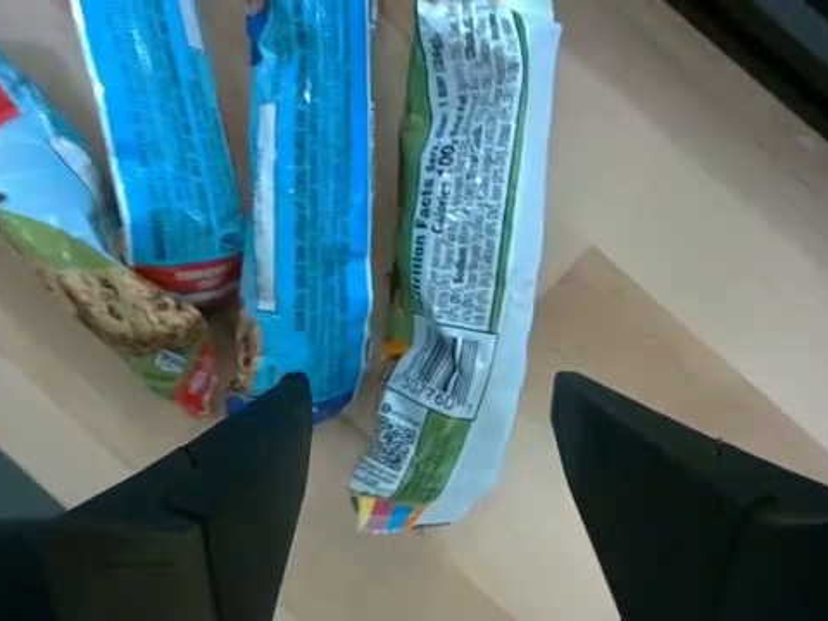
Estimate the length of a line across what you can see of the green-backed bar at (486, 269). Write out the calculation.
True size ~ 3.1 cm
Edges: (399, 258), (538, 277)
Apparent size = sqrt((538 - 399)**2 + (277 - 258)**2) = 140 px
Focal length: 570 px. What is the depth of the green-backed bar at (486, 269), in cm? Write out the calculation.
Distance from the camera = focal length * true size / apparent size = 570 * 3.1 / 140 = 12.6 cm
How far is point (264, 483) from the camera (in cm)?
7.4
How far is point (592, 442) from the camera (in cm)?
9.0
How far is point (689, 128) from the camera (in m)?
0.132
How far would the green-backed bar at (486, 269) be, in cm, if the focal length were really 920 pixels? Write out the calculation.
Distance from the camera = focal length * true size / apparent size = 920 * 3.1 / 140 = 20.4 cm
